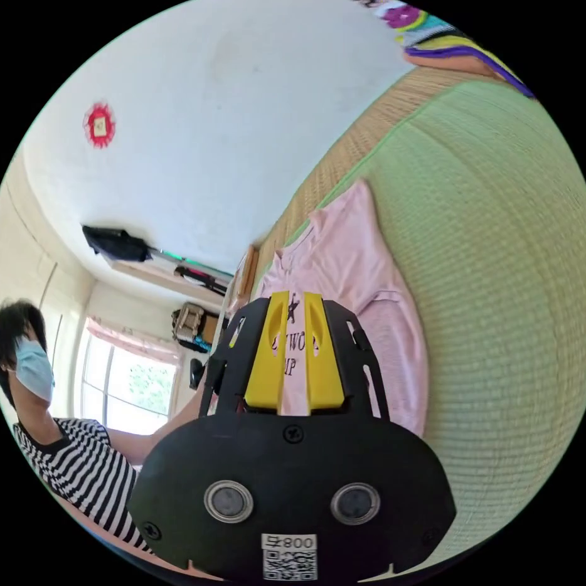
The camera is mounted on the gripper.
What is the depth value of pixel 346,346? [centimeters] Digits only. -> 7.8
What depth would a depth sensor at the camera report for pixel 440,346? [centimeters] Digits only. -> 10.2
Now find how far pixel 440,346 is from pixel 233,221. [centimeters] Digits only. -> 85.4
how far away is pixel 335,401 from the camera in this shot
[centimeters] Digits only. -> 5.7
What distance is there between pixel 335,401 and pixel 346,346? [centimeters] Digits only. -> 2.7
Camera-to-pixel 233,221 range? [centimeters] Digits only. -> 76.2
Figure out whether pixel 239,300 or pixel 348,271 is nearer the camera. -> pixel 348,271
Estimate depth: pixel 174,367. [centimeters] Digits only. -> 211.7
